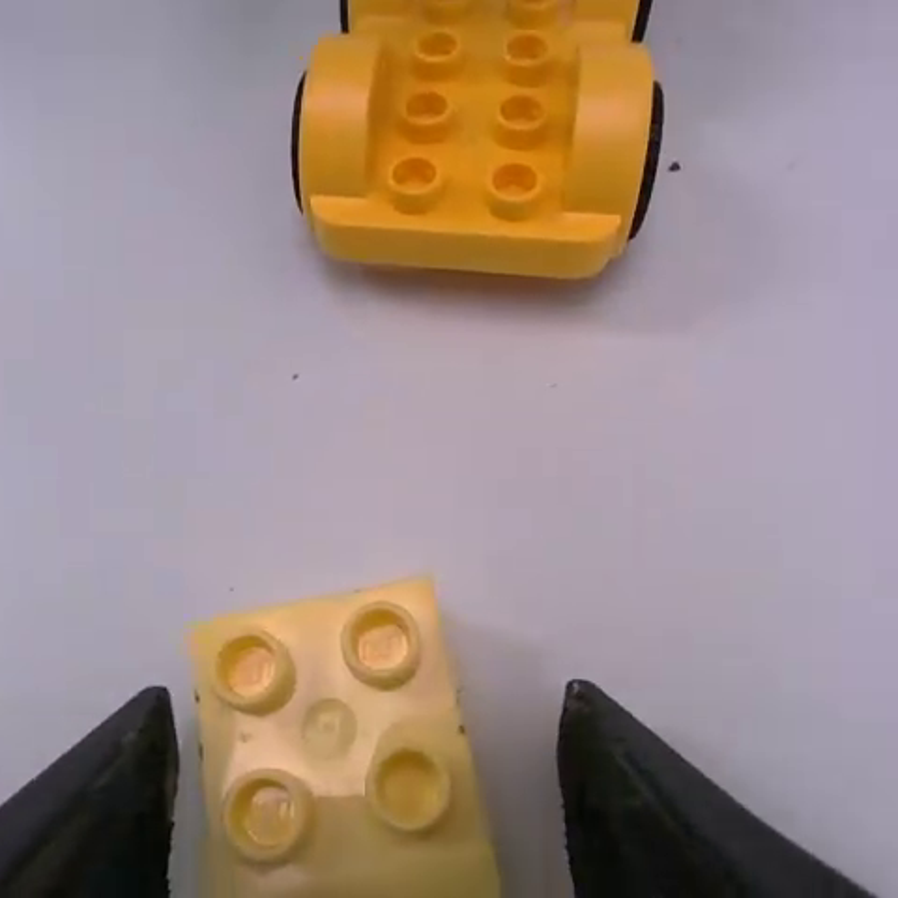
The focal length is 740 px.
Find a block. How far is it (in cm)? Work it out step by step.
Pixel: (339, 786)
Opposite edges: (202, 749), (467, 737)
Size in pixels = √((467 - 202)² + (749 - 737)²) = 265 px
True size ≈ 3.1 cm
Depth = focal length × true size / size in pixels = 740 × 3.1 / 265 = 8.7 cm
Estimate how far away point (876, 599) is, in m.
0.107
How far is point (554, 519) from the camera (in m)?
0.117
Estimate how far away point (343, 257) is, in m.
0.130
